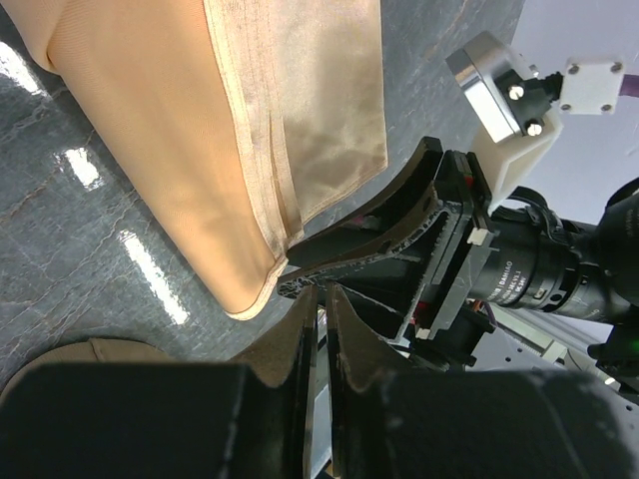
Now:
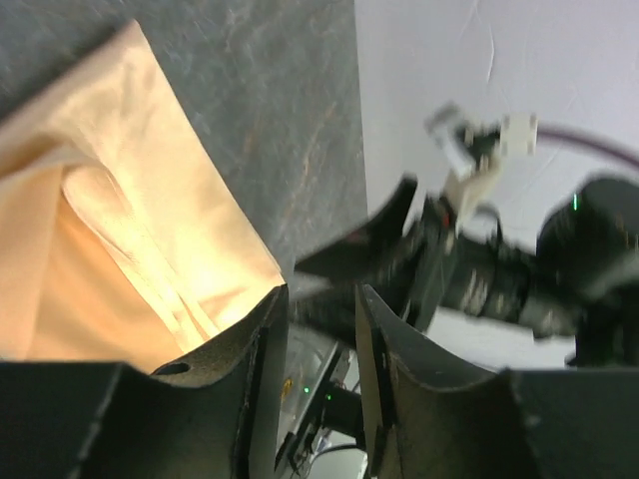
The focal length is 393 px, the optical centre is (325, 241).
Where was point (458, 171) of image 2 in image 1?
moved
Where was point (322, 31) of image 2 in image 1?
out of view
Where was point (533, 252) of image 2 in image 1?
moved
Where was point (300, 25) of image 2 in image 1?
out of view
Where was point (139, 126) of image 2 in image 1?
out of view
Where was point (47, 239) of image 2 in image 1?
out of view
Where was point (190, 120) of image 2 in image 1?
out of view
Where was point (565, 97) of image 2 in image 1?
out of view
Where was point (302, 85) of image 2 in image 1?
out of view
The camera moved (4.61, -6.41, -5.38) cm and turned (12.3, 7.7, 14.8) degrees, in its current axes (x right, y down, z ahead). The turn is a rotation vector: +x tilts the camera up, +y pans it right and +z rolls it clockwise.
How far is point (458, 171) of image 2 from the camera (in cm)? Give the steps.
Match in image 1: it moved, so can't triangulate
Depth ≈ 23.5 cm
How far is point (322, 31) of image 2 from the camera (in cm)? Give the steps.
Match in image 1: out of view, so can't triangulate
Depth ≈ 41.1 cm
